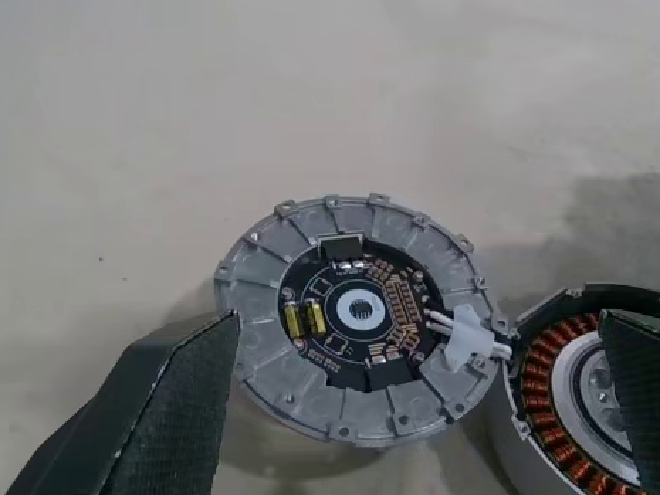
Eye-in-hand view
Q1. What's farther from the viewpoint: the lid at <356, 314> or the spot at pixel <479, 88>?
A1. spot at pixel <479, 88>

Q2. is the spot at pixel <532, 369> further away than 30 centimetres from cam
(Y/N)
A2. N

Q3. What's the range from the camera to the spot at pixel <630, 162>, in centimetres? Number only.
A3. 27.4

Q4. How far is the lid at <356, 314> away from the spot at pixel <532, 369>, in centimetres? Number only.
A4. 5.4

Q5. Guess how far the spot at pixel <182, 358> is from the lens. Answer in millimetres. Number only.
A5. 79

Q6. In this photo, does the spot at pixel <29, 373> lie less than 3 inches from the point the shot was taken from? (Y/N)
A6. N

